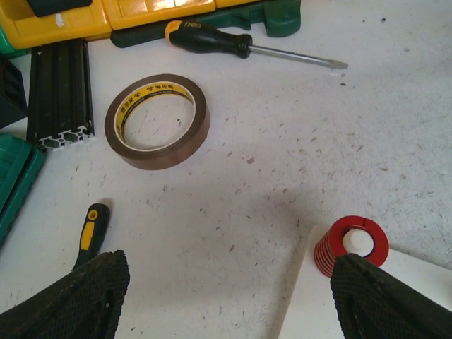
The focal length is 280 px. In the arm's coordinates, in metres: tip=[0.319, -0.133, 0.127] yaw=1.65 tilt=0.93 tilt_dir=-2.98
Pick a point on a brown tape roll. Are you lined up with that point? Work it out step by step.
Brown tape roll: at (165, 157)
Where the gripper would land if lowered vertically: (253, 293)
Offset right in the picture ≈ -0.071 m
Offset up in the picture ≈ 0.109 m
Picture right, in the arm's axes = (cos(yaw), sin(yaw)) = (cos(1.65), sin(1.65)) = (-0.079, 0.997)
Picture up, in the arm's axes = (-sin(yaw), cos(yaw)) = (-0.997, -0.079)
Move = offset right × picture right + offset up × picture up = -0.071 × (-0.079, 0.997) + 0.109 × (-0.997, -0.079) = (-0.103, -0.079) m
New position = tip + move = (0.319, -0.133) + (-0.103, -0.079) = (0.216, -0.212) m
Length of the move = √((-0.103)² + (-0.079)²) = 0.130 m
Lined up (within 0.02 m)? 0.130 ≥ 0.02, so no
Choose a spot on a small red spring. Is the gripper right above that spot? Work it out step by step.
Small red spring: at (330, 247)
Where the gripper would land if lowered vertically: (253, 293)
Offset right in the picture ≈ 0.046 m
Offset up in the picture ≈ 0.019 m
Picture right, in the arm's axes = (cos(yaw), sin(yaw)) = (cos(1.65), sin(1.65)) = (-0.079, 0.997)
Picture up, in the arm's axes = (-sin(yaw), cos(yaw)) = (-0.997, -0.079)
Move = offset right × picture right + offset up × picture up = 0.046 × (-0.079, 0.997) + 0.019 × (-0.997, -0.079) = (-0.023, 0.044) m
New position = tip + move = (0.319, -0.133) + (-0.023, 0.044) = (0.296, -0.089) m
Length of the move = √((-0.023)² + 0.044²) = 0.050 m
Lined up (within 0.02 m)? 0.050 ≥ 0.02, so no
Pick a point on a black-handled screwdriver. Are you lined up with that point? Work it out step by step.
Black-handled screwdriver: at (195, 37)
Where the gripper would land if lowered vertically: (253, 293)
Offset right in the picture ≈ -0.051 m
Offset up in the picture ≈ 0.248 m
Picture right, in the arm's axes = (cos(yaw), sin(yaw)) = (cos(1.65), sin(1.65)) = (-0.079, 0.997)
Picture up, in the arm's axes = (-sin(yaw), cos(yaw)) = (-0.997, -0.079)
Move = offset right × picture right + offset up × picture up = -0.051 × (-0.079, 0.997) + 0.248 × (-0.997, -0.079) = (-0.243, -0.070) m
New position = tip + move = (0.319, -0.133) + (-0.243, -0.070) = (0.076, -0.203) m
Length of the move = √((-0.243)² + (-0.070)²) = 0.253 m
Lined up (within 0.02 m)? 0.253 ≥ 0.02, so no
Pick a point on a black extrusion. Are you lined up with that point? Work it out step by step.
Black extrusion: at (60, 106)
Where the gripper would land if lowered vertically: (253, 293)
Offset right in the picture ≈ -0.191 m
Offset up in the picture ≈ 0.177 m
Picture right, in the arm's axes = (cos(yaw), sin(yaw)) = (cos(1.65), sin(1.65)) = (-0.079, 0.997)
Picture up, in the arm's axes = (-sin(yaw), cos(yaw)) = (-0.997, -0.079)
Move = offset right × picture right + offset up × picture up = -0.191 × (-0.079, 0.997) + 0.177 × (-0.997, -0.079) = (-0.161, -0.204) m
New position = tip + move = (0.319, -0.133) + (-0.161, -0.204) = (0.158, -0.337) m
Length of the move = √((-0.161)² + (-0.204)²) = 0.260 m
Lined up (within 0.02 m)? 0.260 ≥ 0.02, so no
